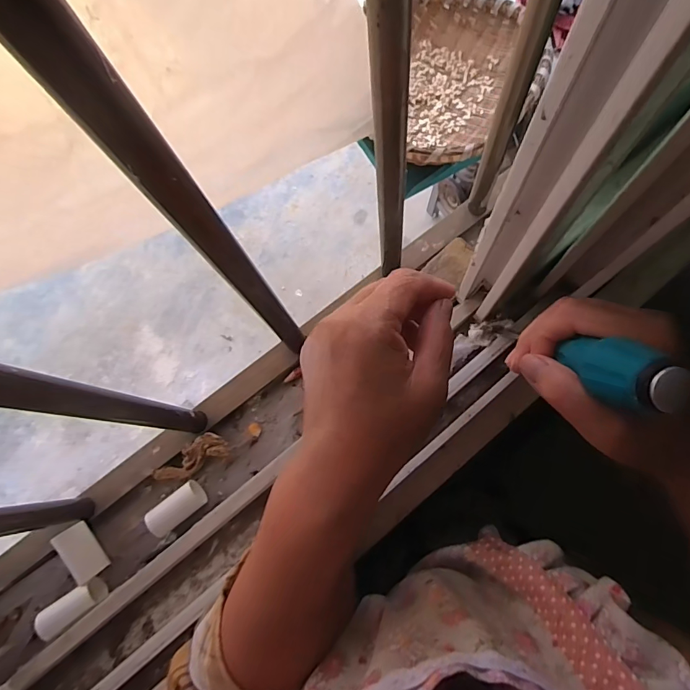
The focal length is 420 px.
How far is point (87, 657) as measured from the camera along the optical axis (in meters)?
0.350

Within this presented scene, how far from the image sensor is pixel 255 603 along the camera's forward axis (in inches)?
9.89

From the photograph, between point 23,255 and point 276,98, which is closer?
point 23,255

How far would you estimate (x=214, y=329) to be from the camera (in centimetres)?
162.3

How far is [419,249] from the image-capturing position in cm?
40.8

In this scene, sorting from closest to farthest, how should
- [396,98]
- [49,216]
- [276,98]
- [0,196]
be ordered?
[396,98], [0,196], [49,216], [276,98]

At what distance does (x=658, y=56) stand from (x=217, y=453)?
377 millimetres

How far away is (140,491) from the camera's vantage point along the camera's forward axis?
0.386m

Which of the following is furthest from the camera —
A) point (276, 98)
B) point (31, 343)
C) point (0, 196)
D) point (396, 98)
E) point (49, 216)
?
point (31, 343)

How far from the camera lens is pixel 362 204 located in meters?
1.522

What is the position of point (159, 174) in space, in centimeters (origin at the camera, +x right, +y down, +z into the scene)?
(-6.8, -6.3, 15.9)

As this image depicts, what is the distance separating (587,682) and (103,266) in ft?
5.760

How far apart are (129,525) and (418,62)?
981mm

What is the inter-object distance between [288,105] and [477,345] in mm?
445

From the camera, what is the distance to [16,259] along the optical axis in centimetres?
45.7

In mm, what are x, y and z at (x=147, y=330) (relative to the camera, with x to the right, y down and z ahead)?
(-664, -52, 1492)

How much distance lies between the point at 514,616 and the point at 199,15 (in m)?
0.559

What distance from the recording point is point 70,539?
0.356 metres

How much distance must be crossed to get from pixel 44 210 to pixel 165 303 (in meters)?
1.265

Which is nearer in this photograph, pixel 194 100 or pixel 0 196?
pixel 0 196

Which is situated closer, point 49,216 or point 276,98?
point 49,216

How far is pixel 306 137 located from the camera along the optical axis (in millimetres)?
689

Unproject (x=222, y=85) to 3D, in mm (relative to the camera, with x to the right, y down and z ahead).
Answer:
(-130, -279, 456)
